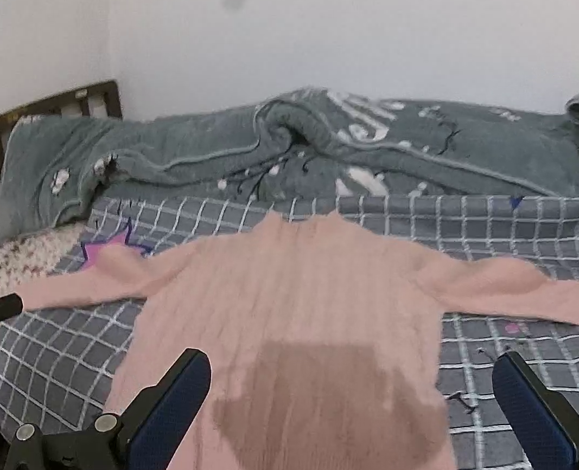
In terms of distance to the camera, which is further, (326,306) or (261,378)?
(326,306)

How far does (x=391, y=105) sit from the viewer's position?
677 millimetres

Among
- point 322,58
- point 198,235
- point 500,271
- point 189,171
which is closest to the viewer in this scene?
point 500,271

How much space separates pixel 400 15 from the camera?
72.2 centimetres

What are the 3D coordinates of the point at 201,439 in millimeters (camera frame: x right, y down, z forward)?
(-82, 168, 238)

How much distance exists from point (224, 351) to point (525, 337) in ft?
1.072

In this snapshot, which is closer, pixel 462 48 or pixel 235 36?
pixel 462 48

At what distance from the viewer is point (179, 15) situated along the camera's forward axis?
0.926 metres

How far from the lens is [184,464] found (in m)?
0.222

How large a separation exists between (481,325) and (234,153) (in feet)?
1.725

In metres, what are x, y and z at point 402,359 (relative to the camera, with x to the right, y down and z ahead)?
(0.104, 0.117, 0.286)

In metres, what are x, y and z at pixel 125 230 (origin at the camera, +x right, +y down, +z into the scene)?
(-0.325, -0.013, 0.603)

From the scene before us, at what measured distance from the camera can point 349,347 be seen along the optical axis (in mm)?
314

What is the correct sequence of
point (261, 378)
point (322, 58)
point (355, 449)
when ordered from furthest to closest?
point (322, 58), point (261, 378), point (355, 449)

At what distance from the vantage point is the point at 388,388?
25.4cm

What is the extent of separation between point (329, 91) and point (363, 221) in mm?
351

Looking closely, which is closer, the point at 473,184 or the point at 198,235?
the point at 473,184

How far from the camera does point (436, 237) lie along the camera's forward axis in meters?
0.502

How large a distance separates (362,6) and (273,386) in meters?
0.917

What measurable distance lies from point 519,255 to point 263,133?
0.505 meters

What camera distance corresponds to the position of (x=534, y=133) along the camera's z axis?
1.720ft

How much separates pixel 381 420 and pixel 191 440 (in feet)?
0.532

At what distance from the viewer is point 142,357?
1.067ft
